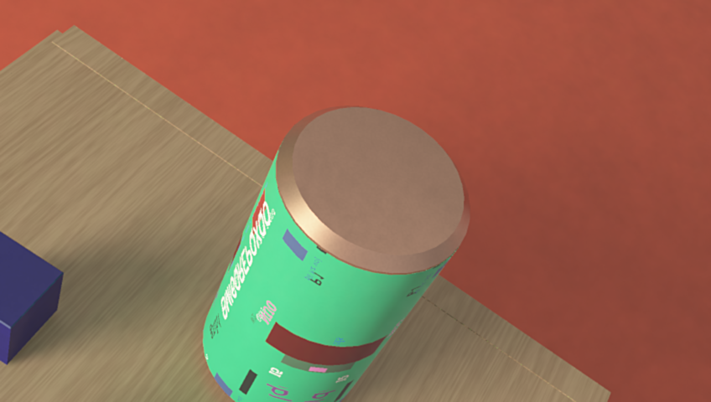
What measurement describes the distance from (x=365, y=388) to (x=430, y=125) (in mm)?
502

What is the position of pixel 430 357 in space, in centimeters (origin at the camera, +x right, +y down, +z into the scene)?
(3.3, 6.8, 41.9)

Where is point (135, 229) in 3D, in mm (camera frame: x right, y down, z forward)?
(-94, 12, 408)

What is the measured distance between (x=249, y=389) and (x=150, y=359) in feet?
0.145

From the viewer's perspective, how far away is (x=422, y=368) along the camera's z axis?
1.360 feet

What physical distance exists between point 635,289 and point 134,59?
47.5 cm

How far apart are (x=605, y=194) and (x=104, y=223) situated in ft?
1.967

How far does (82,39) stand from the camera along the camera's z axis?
45.9cm

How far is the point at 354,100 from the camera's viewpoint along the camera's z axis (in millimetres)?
861

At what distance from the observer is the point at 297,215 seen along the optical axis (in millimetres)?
289

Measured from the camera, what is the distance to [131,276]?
394 millimetres

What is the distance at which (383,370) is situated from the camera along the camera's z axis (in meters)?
0.408

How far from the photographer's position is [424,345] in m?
0.422

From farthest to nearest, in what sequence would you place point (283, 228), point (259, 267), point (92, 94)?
point (92, 94), point (259, 267), point (283, 228)

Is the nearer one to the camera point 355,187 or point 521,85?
point 355,187

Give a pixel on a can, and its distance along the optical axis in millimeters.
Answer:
[333, 255], 287 millimeters

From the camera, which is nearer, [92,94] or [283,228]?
[283,228]

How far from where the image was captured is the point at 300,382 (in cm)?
34.7
